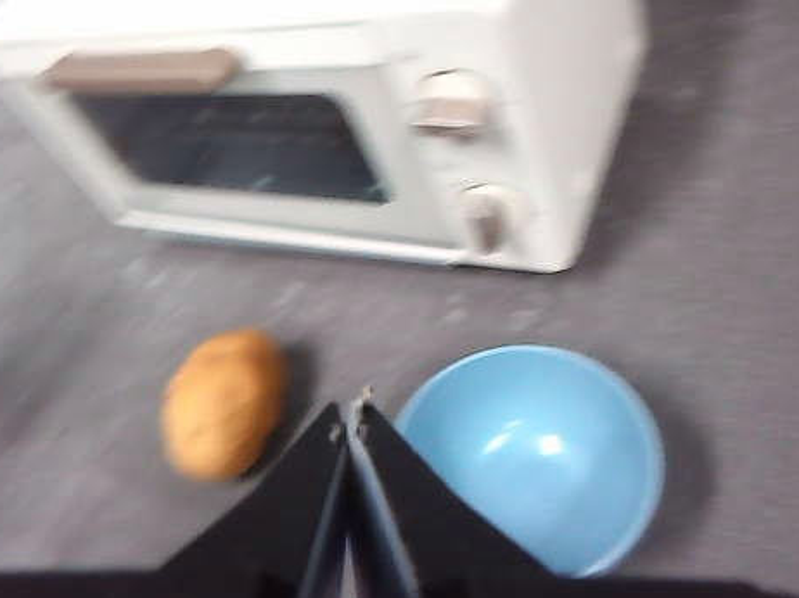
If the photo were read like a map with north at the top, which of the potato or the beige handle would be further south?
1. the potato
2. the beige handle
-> 1
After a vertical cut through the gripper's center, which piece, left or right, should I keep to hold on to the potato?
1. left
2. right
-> 1
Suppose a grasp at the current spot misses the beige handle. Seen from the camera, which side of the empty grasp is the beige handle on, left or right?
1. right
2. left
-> 2
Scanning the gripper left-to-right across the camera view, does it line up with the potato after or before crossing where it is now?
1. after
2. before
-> 2
